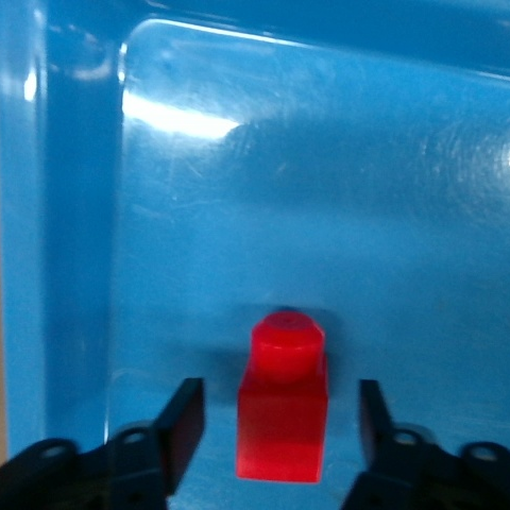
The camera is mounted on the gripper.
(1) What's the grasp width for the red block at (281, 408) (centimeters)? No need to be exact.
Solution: 3 centimeters or so.
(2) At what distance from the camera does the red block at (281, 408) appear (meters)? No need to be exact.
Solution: It's 0.14 meters away.
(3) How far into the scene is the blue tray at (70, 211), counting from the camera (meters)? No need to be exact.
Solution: Maybe 0.14 meters.
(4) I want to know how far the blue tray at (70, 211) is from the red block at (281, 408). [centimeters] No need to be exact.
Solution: About 10 centimeters.
